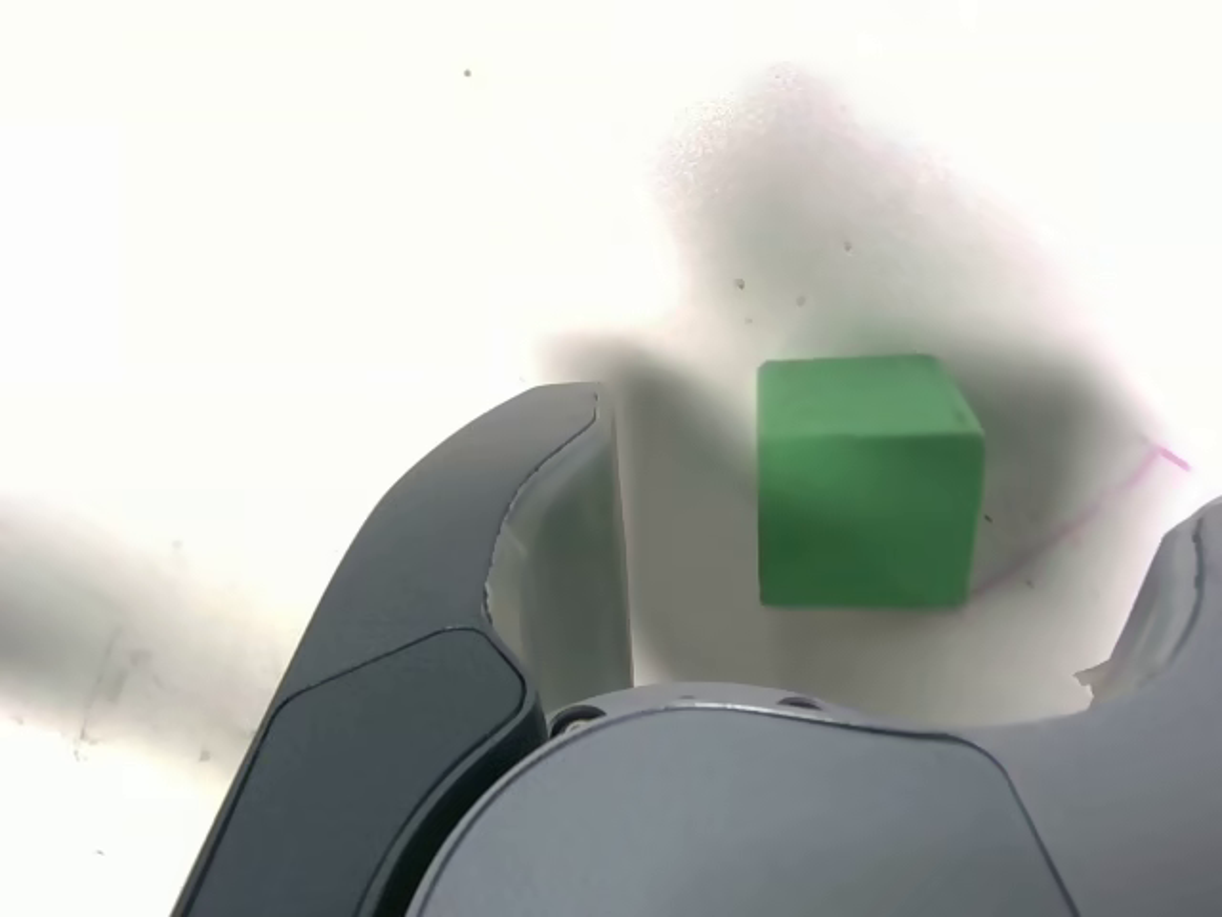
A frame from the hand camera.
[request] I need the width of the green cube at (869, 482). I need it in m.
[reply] 0.040 metres wide.
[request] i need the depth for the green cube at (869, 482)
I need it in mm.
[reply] The green cube at (869, 482) sits about 138 millimetres away.
